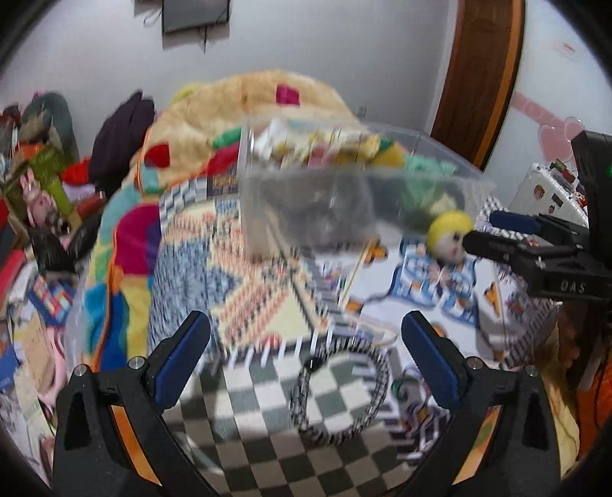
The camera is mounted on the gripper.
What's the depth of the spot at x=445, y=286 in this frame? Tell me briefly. About 17.6 centimeters from the camera.
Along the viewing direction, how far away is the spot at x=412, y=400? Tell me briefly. I'd say 10.6 centimeters.
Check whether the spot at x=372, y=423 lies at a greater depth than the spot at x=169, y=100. No.
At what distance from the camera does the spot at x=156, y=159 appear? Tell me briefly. About 50.9 centimeters.
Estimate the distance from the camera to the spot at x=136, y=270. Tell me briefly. Depth: 32.8 centimeters.
